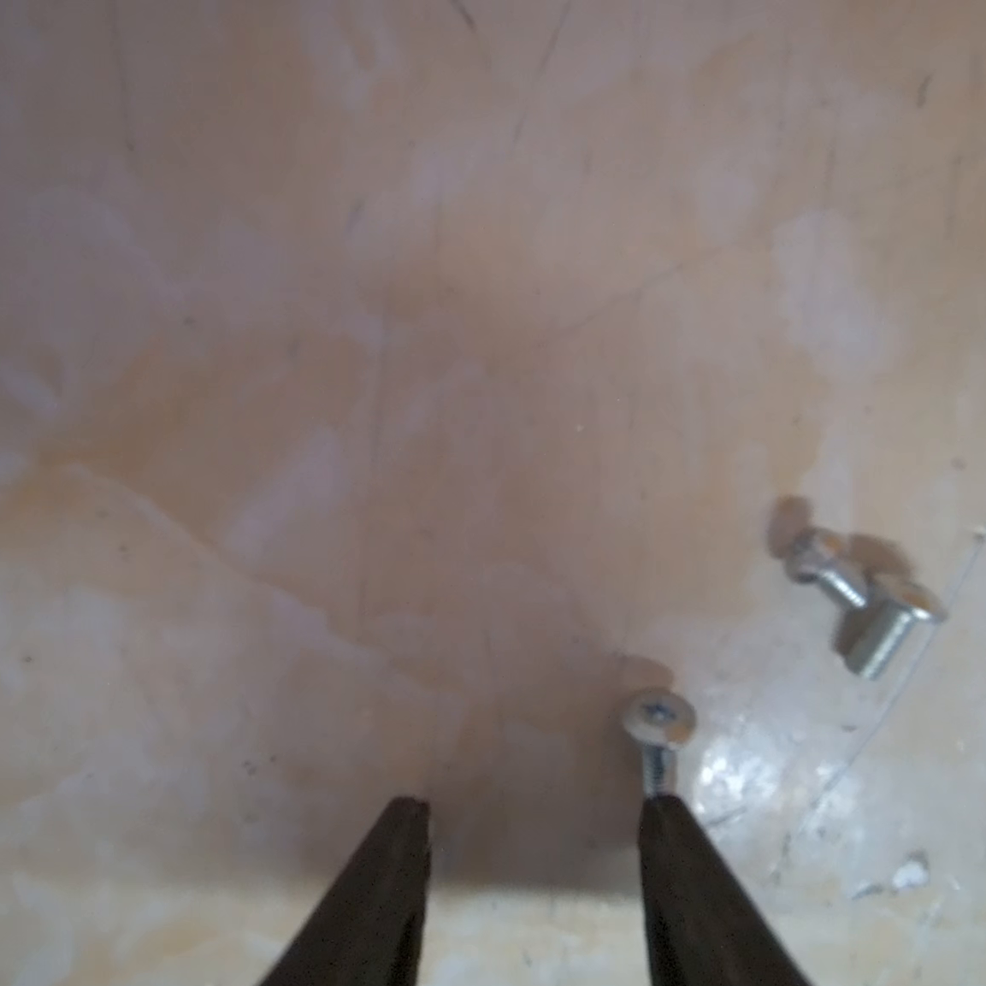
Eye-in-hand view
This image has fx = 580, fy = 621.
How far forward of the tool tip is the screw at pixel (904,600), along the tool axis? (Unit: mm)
11 mm
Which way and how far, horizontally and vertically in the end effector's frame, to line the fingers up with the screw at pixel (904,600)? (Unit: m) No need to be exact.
0.06 m to the right, 0.04 m up
